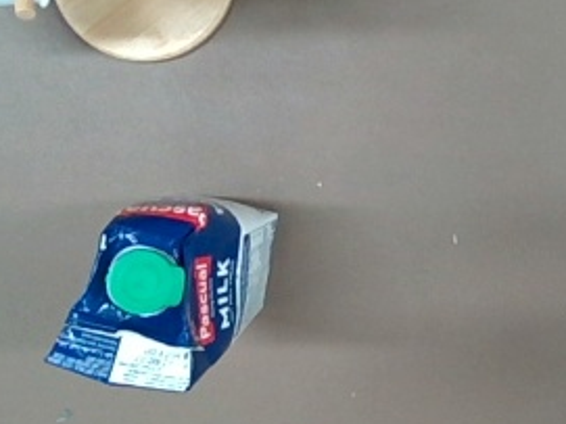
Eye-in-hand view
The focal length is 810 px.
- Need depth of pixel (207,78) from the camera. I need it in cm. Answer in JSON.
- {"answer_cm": 57.7}
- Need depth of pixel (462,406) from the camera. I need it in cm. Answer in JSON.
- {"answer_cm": 57.9}
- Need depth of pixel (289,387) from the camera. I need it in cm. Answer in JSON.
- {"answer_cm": 59.4}
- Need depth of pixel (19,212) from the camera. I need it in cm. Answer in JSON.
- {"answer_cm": 60.4}
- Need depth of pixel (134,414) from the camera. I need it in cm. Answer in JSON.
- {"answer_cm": 61.0}
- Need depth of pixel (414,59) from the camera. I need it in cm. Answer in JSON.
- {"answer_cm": 55.8}
